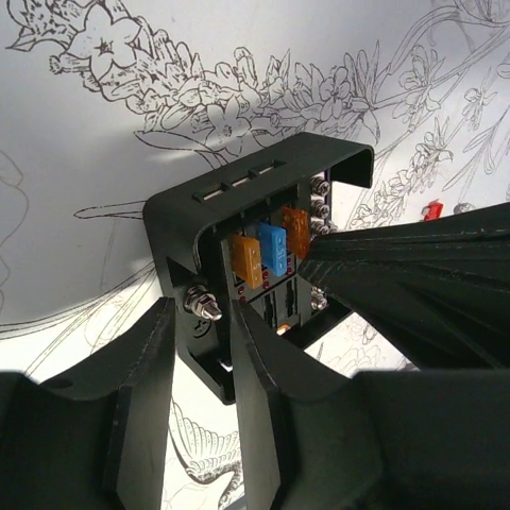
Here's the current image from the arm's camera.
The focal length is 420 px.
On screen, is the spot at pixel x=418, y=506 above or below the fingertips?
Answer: Below
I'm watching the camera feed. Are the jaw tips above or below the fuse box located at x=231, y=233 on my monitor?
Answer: Below
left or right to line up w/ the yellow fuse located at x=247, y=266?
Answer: right
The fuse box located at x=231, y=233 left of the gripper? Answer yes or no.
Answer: No
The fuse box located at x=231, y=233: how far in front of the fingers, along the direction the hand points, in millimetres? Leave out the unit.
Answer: 15
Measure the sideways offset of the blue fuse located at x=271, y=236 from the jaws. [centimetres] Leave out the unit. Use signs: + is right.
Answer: 2.9
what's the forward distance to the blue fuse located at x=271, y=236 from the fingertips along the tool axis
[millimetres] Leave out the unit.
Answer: 17
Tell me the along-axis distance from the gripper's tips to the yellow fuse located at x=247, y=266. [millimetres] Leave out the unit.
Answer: 8
